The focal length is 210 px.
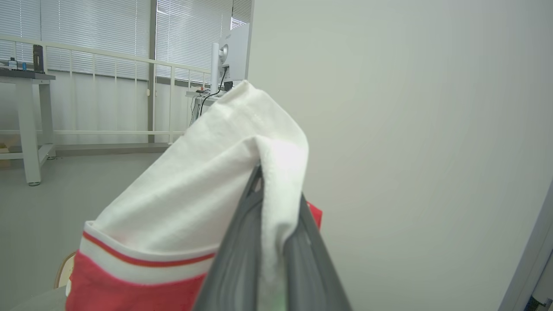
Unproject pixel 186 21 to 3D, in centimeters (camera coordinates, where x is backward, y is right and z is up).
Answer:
(-188.5, -80.5, 119.1)

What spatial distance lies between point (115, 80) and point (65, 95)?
0.382m

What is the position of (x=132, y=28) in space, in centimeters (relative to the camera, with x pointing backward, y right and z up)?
(-171.9, -120.1, 104.2)

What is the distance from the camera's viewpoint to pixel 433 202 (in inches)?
12.01

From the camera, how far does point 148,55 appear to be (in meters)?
1.812

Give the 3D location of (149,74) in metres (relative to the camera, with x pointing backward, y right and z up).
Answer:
(-1.840, -1.112, 0.694)

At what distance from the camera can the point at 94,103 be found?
1.776m

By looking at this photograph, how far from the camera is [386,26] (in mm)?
330

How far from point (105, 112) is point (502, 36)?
7.894 ft

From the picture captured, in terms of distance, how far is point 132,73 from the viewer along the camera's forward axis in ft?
5.907

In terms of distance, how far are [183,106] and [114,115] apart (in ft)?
1.973

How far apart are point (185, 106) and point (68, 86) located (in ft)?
2.911

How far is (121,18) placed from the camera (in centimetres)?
166.3

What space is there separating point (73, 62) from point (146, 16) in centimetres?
68.2

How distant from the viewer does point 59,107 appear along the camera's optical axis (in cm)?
159.1

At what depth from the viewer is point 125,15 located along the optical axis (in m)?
1.672

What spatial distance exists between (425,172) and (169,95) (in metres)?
2.144

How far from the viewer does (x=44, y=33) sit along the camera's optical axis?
4.936ft
